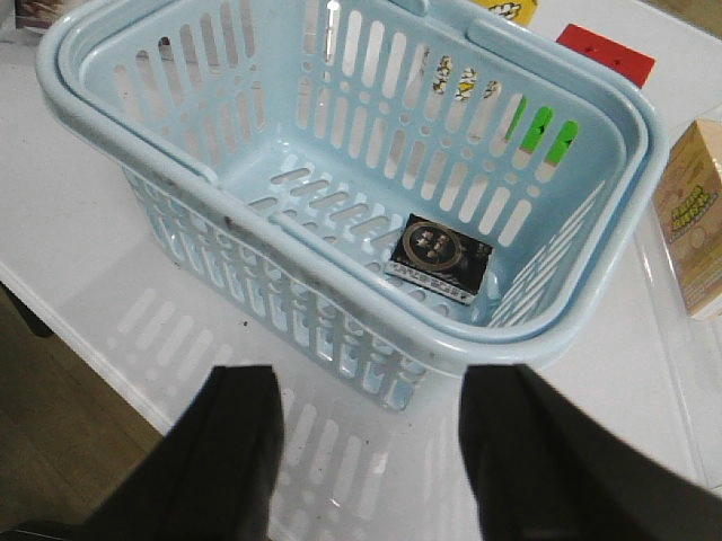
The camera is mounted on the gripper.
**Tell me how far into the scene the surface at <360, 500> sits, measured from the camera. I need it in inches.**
I'd say 14.4 in.

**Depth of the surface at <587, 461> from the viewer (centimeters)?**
Close to 7.7 cm.

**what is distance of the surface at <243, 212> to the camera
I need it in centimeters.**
The depth is 24.9 cm.

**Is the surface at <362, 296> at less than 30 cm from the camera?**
yes

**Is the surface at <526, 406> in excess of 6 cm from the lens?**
yes

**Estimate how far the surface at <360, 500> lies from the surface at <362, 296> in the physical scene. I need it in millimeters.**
Looks like 195 mm.

